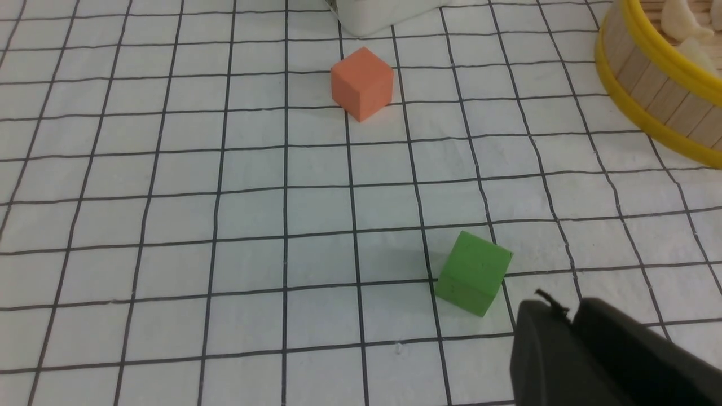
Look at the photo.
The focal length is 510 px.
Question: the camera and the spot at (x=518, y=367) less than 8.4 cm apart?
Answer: no

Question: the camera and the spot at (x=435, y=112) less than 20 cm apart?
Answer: no

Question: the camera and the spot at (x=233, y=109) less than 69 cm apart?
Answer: yes

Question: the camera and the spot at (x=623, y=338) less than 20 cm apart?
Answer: yes

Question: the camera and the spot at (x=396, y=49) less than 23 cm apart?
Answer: no

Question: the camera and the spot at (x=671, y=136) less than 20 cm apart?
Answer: no

